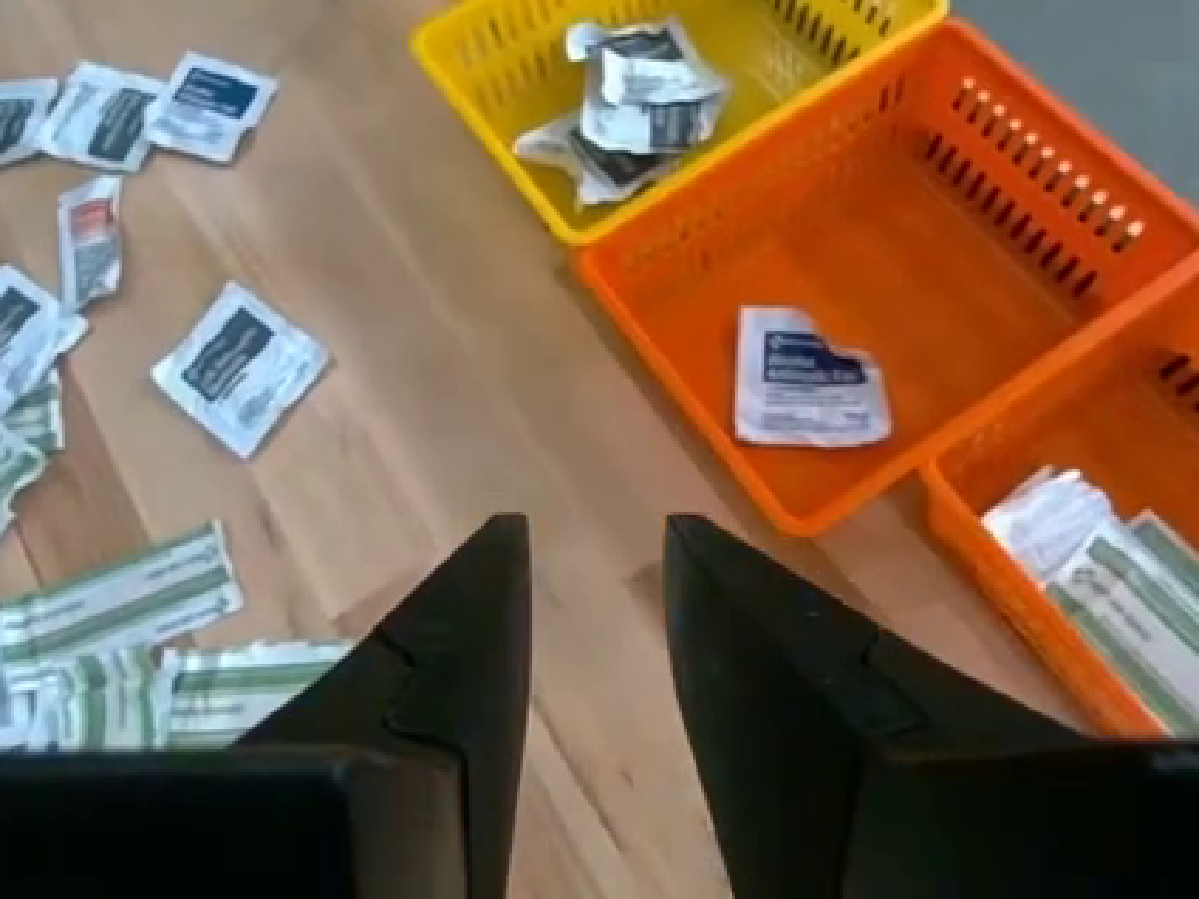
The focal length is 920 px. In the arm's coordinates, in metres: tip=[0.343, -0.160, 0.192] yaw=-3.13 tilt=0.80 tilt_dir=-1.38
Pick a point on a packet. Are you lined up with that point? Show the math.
Packet: pixel (804, 377)
Where the gripper would land if lowered vertically: (675, 707)
Error right in the image ≈ 0.051 m
Error up in the image ≈ 0.106 m
Image right, in the arm's axes = (cos(yaw), sin(yaw)) = (cos(-3.13), sin(-3.13)) = (-1.000, -0.012)
Image up, in the arm's axes = (-sin(yaw), cos(yaw)) = (0.012, -1.000)
Move = error right × image right + error up × image up = 0.051 × (-1.000, -0.012) + 0.106 × (0.012, -1.000) = (-0.050, -0.107) m
Goal = tip + move = (0.343, -0.160) + (-0.050, -0.107) = (0.293, -0.267) m
Distance to move = √((-0.050)² + (-0.107)²) = 0.118 m
Lined up (within 0.02 m)? 0.118 ≥ 0.02, so no
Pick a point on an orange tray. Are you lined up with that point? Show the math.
Orange tray: pixel (1027, 219)
Where the gripper would land if lowered vertically: (675, 707)
Error right in the image ≈ 0.131 m
Error up in the image ≈ 0.154 m
Image right, in the arm's axes = (cos(yaw), sin(yaw)) = (cos(-3.13), sin(-3.13)) = (-1.000, -0.012)
Image up, in the arm's axes = (-sin(yaw), cos(yaw)) = (0.012, -1.000)
Move = error right × image right + error up × image up = 0.131 × (-1.000, -0.012) + 0.154 × (0.012, -1.000) = (-0.129, -0.156) m
Goal = tip + move = (0.343, -0.160) + (-0.129, -0.156) = (0.214, -0.316) m
Distance to move = √((-0.129)² + (-0.156)²) = 0.202 m
Lined up (within 0.02 m)? 0.202 ≥ 0.02, so no
